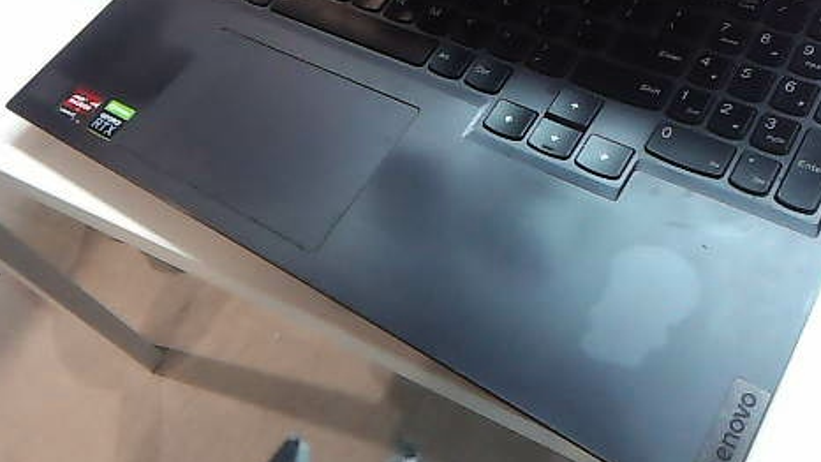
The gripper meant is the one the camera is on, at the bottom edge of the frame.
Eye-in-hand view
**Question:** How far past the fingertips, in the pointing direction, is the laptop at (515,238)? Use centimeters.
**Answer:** Approx. 16.6 cm

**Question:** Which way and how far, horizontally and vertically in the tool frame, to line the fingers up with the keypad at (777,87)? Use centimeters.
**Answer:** 14.0 cm right, 6.3 cm down

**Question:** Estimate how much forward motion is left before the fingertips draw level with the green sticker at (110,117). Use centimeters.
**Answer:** Approx. 25.8 cm

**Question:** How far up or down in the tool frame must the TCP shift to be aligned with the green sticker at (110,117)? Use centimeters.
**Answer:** 11.0 cm down

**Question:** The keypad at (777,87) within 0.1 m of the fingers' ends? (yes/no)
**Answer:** No

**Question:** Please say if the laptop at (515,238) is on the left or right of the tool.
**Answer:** Right

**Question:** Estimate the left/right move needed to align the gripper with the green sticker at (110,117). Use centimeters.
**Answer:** 14.1 cm left

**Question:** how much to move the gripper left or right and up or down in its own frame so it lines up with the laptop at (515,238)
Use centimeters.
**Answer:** 4.1 cm right, 10.4 cm down

